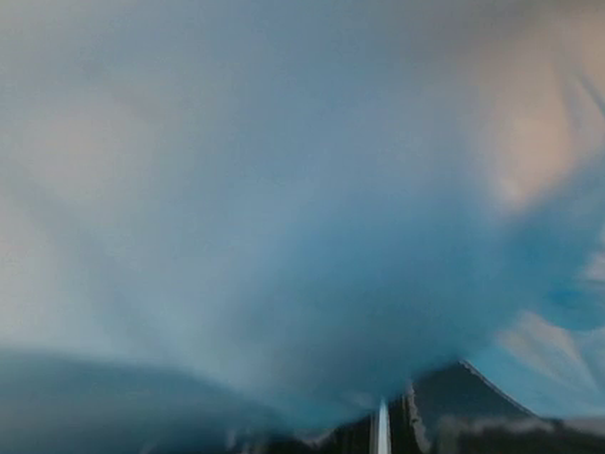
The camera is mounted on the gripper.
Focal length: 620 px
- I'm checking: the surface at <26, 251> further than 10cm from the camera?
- Yes
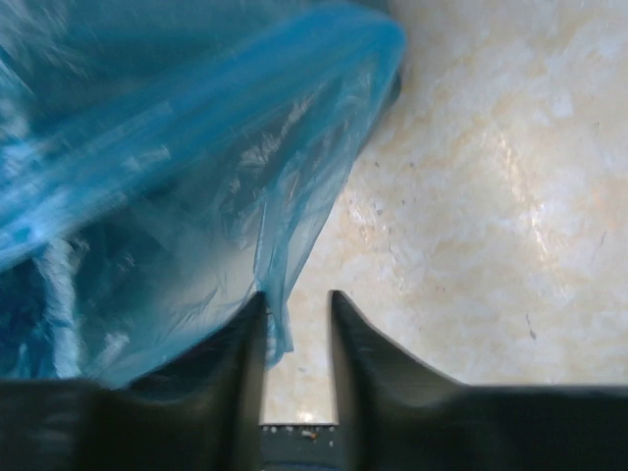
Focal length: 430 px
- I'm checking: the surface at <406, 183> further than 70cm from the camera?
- No
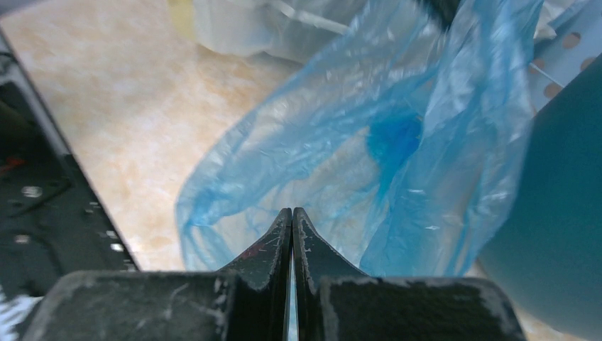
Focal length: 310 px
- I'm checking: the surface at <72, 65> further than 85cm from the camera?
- No
